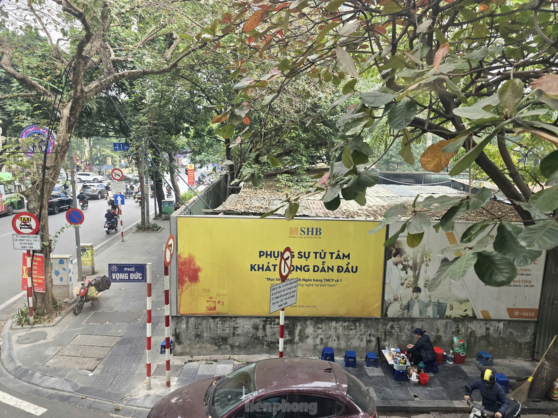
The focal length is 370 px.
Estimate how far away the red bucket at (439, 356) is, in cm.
680.9
